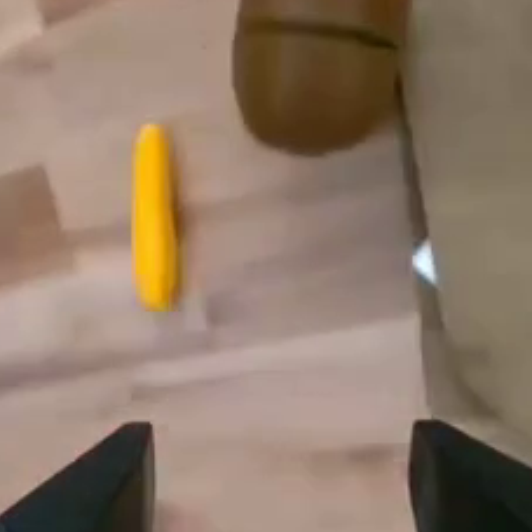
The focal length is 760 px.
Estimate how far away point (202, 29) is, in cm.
26.1
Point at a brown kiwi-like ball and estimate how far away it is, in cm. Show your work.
Pixel: (324, 8)
Endpoints: (237, 23), (404, 41)
Apparent size = √((404 - 237)² + (41 - 23)²) = 168 px
Actual size ≈ 4.7 cm
Distance = focal length · actual size / apparent size = 760 · 4.7 / 168 = 21.3 cm
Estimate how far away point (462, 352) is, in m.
0.251
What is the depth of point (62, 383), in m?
0.323
